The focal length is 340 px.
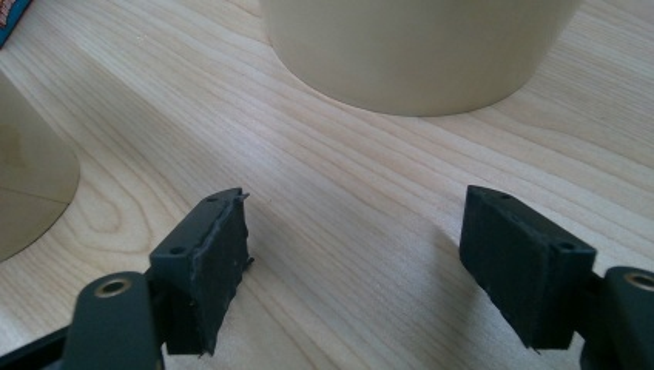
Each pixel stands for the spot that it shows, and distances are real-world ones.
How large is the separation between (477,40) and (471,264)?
0.07 meters

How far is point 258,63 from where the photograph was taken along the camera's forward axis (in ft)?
0.49

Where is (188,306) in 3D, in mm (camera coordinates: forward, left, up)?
(63, 26, -23)

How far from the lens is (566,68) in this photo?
14.8 cm

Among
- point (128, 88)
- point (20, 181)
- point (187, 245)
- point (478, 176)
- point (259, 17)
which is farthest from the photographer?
point (259, 17)

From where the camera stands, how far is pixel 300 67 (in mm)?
138

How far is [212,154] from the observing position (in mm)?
124

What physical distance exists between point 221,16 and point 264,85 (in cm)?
5.5

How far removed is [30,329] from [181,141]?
0.07 metres

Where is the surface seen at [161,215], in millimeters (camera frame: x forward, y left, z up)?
(112, 55, -10)

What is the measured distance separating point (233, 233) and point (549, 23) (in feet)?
0.40

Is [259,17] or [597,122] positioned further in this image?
[259,17]

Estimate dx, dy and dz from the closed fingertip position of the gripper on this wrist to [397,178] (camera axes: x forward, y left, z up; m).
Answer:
(0.007, -0.016, 0.011)

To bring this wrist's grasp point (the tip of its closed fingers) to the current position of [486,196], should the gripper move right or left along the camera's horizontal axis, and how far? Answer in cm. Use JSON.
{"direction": "right", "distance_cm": 3.0}

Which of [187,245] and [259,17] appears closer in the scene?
[187,245]

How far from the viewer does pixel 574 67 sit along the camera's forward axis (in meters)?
0.15

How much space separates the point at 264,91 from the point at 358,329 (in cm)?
9.9

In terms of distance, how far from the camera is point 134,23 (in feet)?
0.54

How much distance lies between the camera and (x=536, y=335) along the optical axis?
0.07m

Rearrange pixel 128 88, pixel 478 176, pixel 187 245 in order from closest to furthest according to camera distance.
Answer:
pixel 187 245 → pixel 478 176 → pixel 128 88

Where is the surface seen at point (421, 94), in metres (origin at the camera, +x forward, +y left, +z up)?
(0.124, -0.036, 0.034)

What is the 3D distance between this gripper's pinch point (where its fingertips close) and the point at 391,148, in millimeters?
30

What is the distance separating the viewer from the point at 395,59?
0.368ft

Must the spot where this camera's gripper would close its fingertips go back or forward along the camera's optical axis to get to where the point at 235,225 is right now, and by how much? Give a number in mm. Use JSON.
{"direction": "back", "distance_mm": 29}

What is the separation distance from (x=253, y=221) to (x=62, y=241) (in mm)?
61

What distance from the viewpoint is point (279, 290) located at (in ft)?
0.33

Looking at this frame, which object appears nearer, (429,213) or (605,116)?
(429,213)
